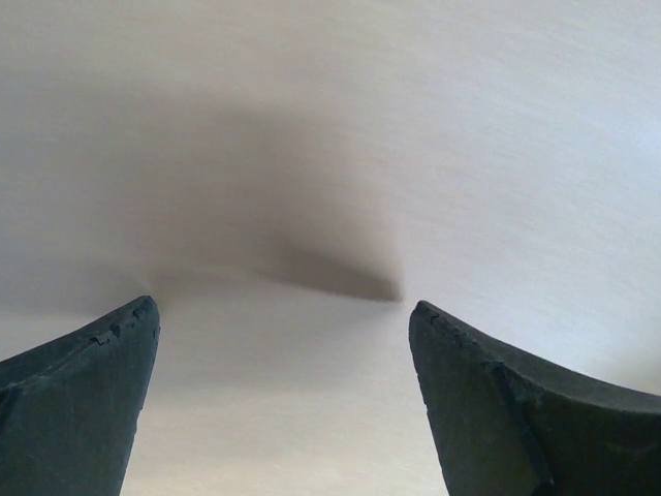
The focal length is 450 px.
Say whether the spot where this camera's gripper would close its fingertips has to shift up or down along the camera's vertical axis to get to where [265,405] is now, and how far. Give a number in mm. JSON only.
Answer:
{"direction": "down", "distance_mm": 42}

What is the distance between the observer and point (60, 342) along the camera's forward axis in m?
0.095

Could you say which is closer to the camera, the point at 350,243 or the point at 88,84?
the point at 88,84

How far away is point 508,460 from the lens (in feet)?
0.284

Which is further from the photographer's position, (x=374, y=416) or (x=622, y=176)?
(x=374, y=416)

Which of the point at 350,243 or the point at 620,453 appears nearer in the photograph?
the point at 620,453

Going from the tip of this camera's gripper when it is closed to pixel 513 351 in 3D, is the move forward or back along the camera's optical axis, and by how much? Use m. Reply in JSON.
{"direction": "back", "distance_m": 0.048}

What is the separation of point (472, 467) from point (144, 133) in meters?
0.130

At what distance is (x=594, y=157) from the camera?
0.520ft

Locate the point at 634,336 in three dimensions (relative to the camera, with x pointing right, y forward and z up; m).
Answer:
(0.120, 0.186, -0.035)

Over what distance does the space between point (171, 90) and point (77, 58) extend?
27 millimetres

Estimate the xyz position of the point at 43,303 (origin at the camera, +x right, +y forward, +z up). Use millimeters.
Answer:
(-102, 149, -20)

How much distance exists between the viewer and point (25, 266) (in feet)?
0.463

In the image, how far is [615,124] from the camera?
156 mm

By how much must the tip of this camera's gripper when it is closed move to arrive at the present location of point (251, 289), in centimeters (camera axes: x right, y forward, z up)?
(-1.2, 0.8, 0.4)

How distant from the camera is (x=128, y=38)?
0.126m

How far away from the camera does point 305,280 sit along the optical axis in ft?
0.519

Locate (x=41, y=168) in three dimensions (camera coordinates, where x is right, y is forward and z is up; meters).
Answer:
(-0.090, 0.131, 0.025)

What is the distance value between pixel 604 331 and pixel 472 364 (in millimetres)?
111

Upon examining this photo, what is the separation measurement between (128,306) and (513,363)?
0.335 feet

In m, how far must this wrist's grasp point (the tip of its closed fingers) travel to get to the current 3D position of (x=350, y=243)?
0.032

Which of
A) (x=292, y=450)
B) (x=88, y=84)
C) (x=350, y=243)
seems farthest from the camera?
(x=292, y=450)

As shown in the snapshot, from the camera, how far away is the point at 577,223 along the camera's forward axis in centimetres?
16.6

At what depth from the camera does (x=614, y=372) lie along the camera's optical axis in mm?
190

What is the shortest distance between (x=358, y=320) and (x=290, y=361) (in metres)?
0.030

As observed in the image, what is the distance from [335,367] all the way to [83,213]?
10.6 centimetres

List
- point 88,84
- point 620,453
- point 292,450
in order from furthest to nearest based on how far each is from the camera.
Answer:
point 292,450 > point 88,84 > point 620,453
